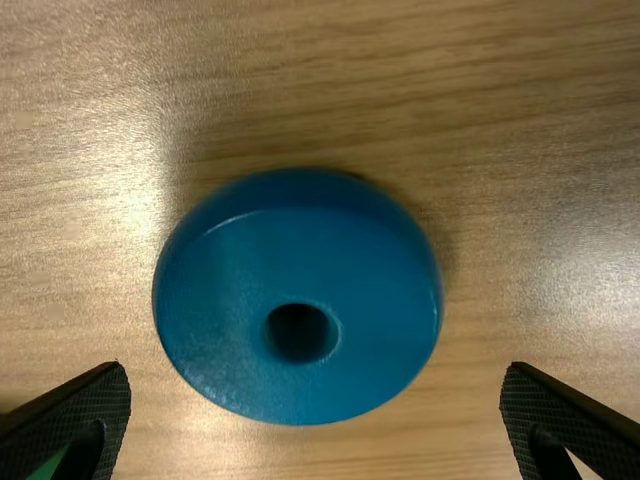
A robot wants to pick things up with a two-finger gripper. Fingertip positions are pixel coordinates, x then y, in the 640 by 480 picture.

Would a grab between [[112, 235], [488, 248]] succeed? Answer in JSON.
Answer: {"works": true}

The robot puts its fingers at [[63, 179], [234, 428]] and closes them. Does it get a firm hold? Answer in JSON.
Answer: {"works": false, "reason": "slips"}

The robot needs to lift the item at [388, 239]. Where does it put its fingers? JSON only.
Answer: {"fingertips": [[128, 282], [467, 297]]}

